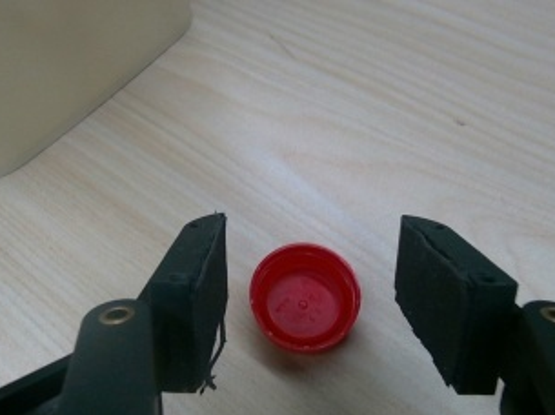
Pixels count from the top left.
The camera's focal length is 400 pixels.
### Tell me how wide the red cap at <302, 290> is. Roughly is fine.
3 centimeters

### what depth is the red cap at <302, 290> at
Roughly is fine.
13 centimeters

